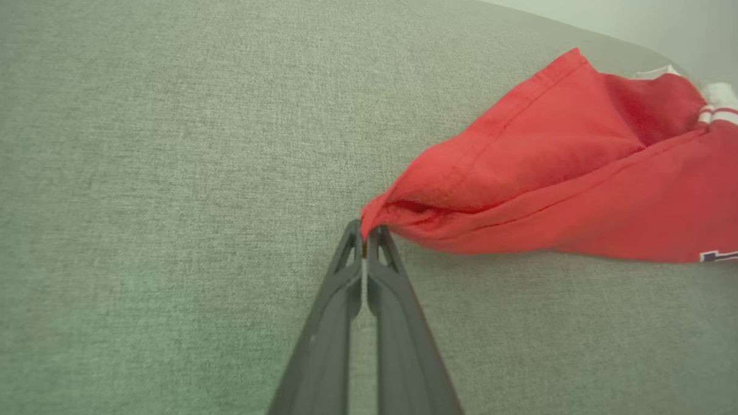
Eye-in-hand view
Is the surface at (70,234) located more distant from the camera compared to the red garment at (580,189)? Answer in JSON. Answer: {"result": false}
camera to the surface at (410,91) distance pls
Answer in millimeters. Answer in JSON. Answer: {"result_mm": 201}
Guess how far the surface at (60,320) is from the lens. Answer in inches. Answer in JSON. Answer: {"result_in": 3.9}
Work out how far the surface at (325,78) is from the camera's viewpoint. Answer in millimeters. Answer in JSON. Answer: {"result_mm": 187}
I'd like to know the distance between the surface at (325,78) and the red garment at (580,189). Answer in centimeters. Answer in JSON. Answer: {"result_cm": 16.2}
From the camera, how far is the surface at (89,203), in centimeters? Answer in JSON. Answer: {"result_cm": 11.8}
